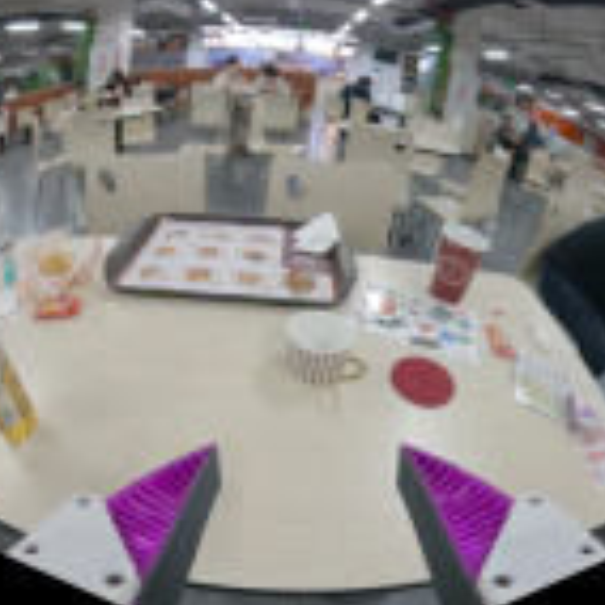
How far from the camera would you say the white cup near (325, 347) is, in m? 0.447 metres.
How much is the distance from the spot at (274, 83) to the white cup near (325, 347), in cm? 458.9 centimetres.
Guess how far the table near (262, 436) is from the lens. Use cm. 37.7 centimetres.
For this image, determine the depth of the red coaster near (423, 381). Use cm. 47.0 centimetres.
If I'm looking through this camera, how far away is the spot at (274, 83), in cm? 406.2 centimetres.
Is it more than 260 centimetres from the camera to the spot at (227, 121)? Yes.
